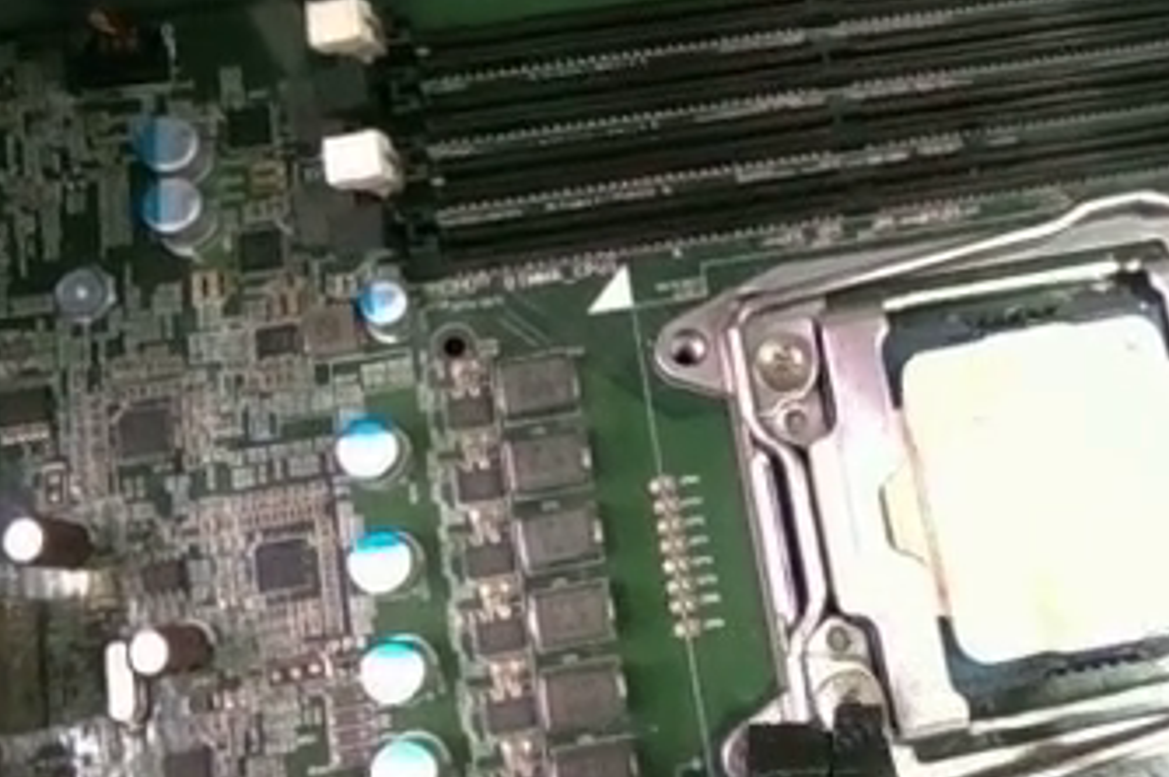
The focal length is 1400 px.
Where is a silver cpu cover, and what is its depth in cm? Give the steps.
Position in the image: (1041, 467)
Edge pixels: (993, 236), (1097, 740)
Span in pixels = √((1097 - 993)² + (740 - 236)²) = 515 px
Physical span ≈ 7.1 cm
Depth = focal length × physical span / span in pixels = 1400 × 7.1 / 515 = 19.3 cm
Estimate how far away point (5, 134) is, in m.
0.198
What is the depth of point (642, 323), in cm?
19.9
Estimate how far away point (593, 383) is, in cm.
19.6
